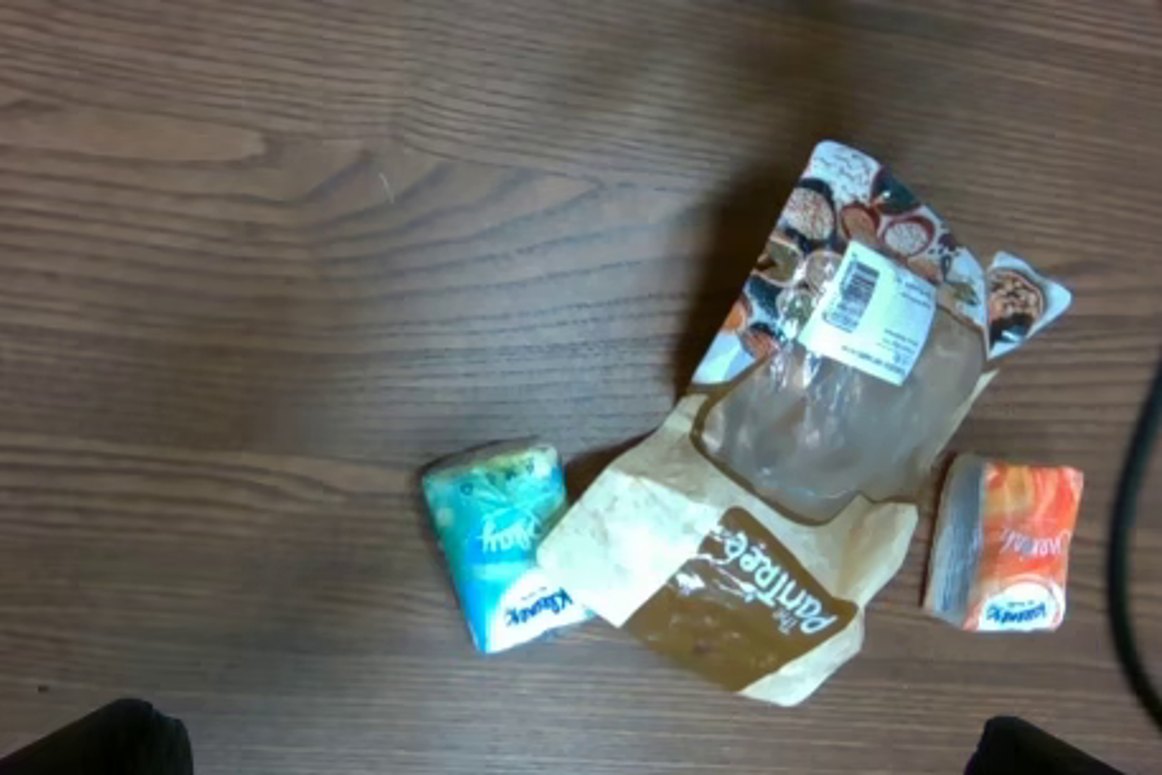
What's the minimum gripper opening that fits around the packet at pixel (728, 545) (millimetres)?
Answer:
106 millimetres
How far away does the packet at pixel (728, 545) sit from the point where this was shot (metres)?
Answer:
0.305 metres
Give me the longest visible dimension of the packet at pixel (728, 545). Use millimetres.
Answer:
188 millimetres
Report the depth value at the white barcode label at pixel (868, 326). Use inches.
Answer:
11.6 inches
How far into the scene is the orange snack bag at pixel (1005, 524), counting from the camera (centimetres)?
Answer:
34.9 centimetres
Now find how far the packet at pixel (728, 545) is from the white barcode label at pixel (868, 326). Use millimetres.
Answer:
93 millimetres
